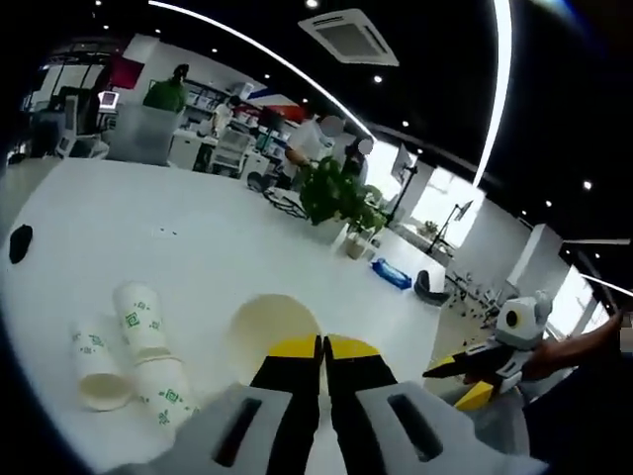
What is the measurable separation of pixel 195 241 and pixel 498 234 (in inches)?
222.88

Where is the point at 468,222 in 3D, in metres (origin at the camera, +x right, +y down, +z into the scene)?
(3.594, -0.368, 4.240)

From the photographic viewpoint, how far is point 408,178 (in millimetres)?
2213

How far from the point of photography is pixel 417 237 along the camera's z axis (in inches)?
124.38

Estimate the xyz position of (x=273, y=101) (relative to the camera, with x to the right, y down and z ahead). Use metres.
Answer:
(-1.270, -3.513, 4.493)

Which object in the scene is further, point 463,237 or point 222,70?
point 463,237

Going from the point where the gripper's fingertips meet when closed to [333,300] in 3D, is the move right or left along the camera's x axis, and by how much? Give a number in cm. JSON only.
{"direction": "right", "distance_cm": 3.0}

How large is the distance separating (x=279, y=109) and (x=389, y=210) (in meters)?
4.461

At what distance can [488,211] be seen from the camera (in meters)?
3.955

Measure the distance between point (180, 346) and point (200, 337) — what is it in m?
0.036

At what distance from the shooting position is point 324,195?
2.415ft

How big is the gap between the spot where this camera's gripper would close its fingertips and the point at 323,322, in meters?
0.306

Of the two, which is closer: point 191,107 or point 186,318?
point 186,318

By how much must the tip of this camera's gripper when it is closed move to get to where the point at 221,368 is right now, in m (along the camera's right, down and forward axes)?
(-0.132, 0.124, 0.089)

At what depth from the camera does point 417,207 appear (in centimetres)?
506.8

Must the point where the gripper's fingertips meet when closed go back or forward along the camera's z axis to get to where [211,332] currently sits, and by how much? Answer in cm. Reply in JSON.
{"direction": "forward", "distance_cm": 13.2}

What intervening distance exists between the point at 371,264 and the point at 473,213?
4.923 m

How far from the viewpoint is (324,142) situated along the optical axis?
5.224 feet

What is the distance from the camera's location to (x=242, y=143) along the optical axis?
2.604m

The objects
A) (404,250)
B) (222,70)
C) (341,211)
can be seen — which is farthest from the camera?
(222,70)

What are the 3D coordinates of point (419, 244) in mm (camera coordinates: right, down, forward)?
(1571, 126, 3119)

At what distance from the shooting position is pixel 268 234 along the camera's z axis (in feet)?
2.165

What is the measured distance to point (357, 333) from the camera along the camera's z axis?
414 mm

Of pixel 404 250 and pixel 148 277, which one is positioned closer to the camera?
pixel 148 277

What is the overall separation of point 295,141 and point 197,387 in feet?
5.455

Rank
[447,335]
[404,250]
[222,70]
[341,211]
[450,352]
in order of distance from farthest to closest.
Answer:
1. [222,70]
2. [447,335]
3. [450,352]
4. [404,250]
5. [341,211]

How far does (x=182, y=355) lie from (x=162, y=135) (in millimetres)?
1364
